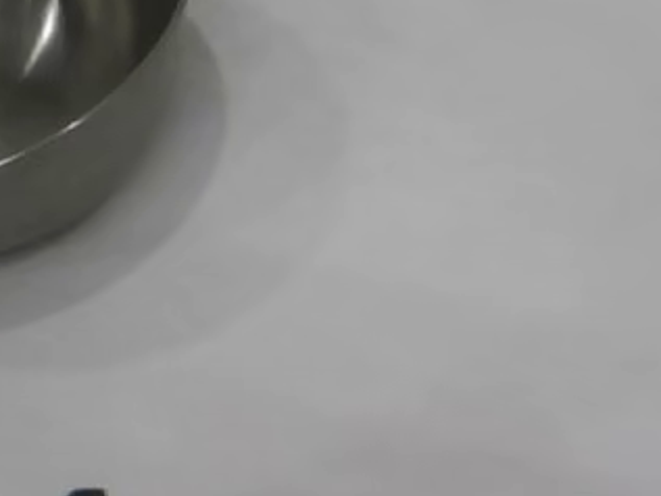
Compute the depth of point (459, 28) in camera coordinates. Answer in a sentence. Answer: From where the picture was taken, point (459, 28) is about 42.8 centimetres away.
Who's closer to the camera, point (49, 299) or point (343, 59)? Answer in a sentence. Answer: Between point (343, 59) and point (49, 299), the nearer to the camera turns out to be point (49, 299).
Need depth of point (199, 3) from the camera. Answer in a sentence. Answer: The distance between the lens and point (199, 3) is 44.2 centimetres.
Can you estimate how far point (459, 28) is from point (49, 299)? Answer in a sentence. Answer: Measured in 3D, the distance from point (49, 299) to point (459, 28) is 19.2 centimetres.
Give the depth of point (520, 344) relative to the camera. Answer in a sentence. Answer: The distance from the camera to point (520, 344) is 34.0 centimetres.
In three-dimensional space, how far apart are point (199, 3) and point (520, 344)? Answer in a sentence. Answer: The real-world distance between point (199, 3) and point (520, 344) is approximately 20.1 centimetres.
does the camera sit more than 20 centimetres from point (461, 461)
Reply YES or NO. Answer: YES
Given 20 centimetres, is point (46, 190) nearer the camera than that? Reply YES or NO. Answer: NO
